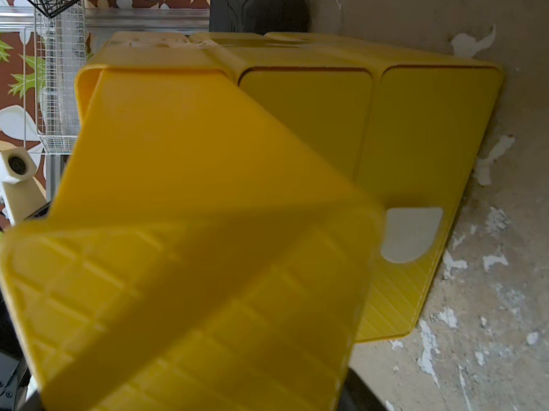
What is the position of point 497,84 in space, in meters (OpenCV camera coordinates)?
(0.116, -0.062, 0.219)

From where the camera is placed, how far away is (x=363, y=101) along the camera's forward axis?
0.20m

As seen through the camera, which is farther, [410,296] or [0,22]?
[0,22]

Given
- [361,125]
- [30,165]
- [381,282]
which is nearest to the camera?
[361,125]

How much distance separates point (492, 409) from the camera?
9.84 inches

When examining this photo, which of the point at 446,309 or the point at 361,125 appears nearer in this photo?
the point at 361,125

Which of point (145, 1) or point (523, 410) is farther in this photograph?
point (145, 1)

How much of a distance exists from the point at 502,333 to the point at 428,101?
13.2 centimetres

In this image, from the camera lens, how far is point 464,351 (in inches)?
10.44

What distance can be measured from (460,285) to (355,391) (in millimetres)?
211

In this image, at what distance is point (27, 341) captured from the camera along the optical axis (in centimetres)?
5.4

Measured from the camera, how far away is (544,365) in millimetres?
220

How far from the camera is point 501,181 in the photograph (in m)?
0.23

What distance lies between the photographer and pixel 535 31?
20.7cm

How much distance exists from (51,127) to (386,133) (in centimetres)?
64.5

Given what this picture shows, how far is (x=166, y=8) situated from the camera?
747mm

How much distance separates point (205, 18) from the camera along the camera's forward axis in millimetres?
785

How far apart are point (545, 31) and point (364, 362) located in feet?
0.93

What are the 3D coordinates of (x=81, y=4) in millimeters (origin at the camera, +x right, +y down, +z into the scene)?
(-350, -342, 570)

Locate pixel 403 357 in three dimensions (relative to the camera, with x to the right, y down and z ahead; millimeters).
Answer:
(98, 113, 321)

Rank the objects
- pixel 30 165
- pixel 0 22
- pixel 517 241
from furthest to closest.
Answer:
pixel 0 22
pixel 30 165
pixel 517 241

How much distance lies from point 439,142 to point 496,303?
0.307 feet

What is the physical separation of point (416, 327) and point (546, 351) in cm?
9.4
